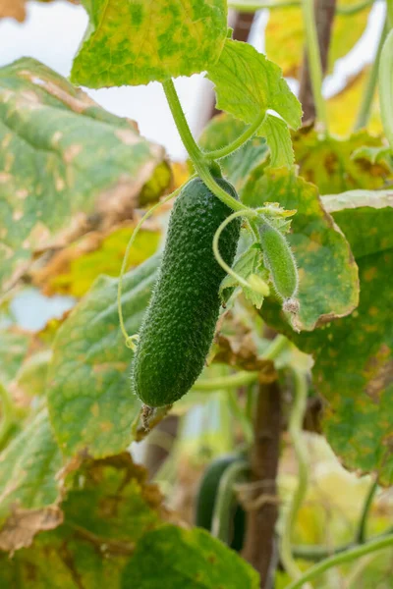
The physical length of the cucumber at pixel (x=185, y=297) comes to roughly 10.3 cm.
